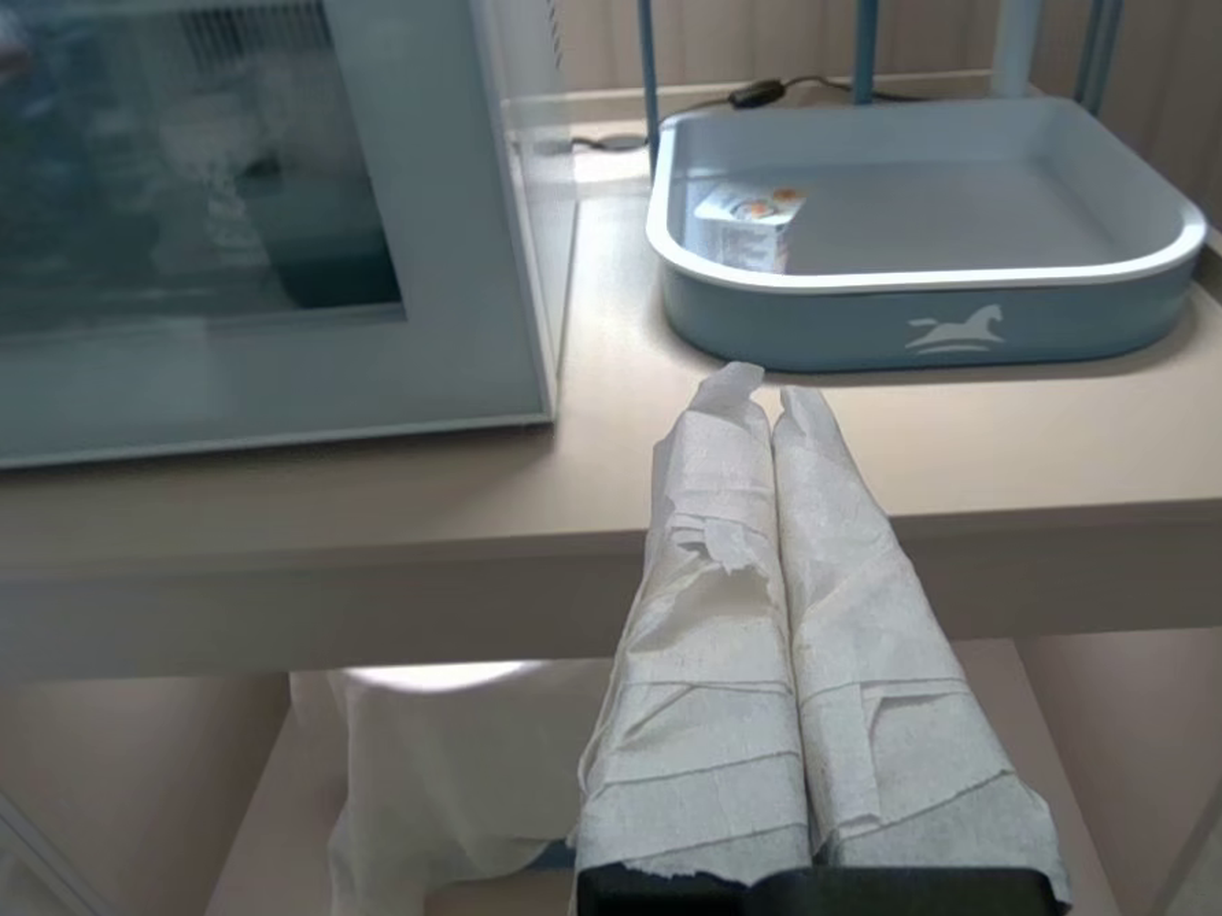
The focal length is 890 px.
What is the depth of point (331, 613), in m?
0.47
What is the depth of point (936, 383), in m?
0.53
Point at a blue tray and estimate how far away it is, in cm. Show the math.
Position in the image: (933, 310)
Edges: (648, 243), (1203, 216)
Span in pixels = √((1203 - 648)² + (243 - 216)²) = 556 px
Actual span ≈ 34.6 cm
Distance from the camera = focal length · actual span / span in pixels = 890 · 34.6 / 556 = 55.4 cm
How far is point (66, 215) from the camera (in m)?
0.42
